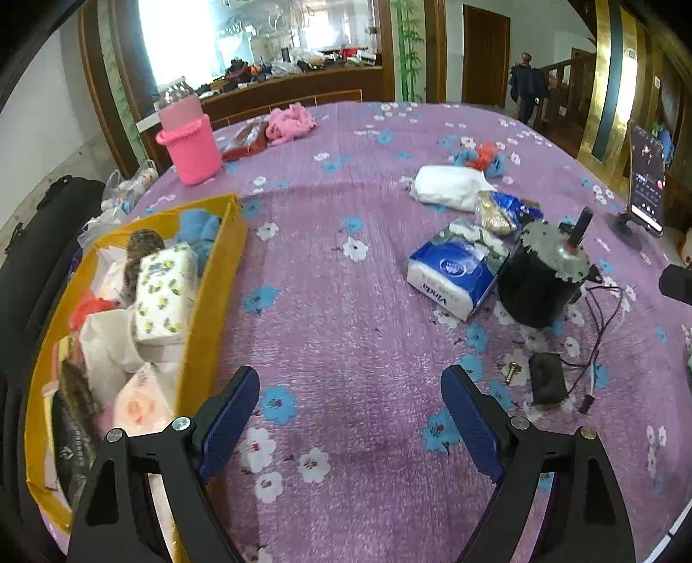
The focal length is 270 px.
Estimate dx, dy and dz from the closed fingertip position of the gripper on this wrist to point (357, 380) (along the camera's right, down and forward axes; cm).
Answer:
(0.6, 1.4, 1.8)

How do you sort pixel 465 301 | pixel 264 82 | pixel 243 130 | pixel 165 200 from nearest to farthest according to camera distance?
pixel 465 301, pixel 165 200, pixel 243 130, pixel 264 82

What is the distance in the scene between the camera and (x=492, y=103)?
2.716 meters

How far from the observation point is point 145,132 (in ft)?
2.758

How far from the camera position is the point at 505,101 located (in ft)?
8.491

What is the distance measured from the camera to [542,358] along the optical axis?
134 millimetres

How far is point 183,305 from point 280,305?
0.072m

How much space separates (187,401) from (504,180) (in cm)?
39.2

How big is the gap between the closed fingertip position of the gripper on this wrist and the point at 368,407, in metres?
0.031

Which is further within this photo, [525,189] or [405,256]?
[525,189]

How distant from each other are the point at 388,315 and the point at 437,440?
0.085 meters

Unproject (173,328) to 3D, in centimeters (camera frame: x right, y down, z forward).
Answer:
(-12.0, 2.4, 15.4)

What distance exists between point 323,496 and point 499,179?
0.372 meters

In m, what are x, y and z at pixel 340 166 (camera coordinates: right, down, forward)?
(-0.009, -0.162, 0.311)

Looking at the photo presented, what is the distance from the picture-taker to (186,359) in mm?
122

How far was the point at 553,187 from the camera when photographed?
0.894ft

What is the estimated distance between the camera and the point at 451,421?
0.417 feet

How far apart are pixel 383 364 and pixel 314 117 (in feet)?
1.749

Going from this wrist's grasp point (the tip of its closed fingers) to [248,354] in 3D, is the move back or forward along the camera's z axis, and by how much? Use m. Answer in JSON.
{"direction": "forward", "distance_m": 0.032}

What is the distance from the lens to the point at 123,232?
0.744 ft

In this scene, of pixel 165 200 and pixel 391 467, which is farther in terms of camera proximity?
pixel 165 200

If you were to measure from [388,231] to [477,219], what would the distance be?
83mm

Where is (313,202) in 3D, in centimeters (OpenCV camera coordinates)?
(-3.5, -9.5, 26.3)

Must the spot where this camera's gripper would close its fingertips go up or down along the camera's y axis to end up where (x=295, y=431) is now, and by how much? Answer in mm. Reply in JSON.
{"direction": "down", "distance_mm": 40}

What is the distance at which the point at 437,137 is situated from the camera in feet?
1.218

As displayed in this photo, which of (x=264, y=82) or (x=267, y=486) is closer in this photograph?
(x=267, y=486)

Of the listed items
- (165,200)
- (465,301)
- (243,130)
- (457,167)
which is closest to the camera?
(465,301)
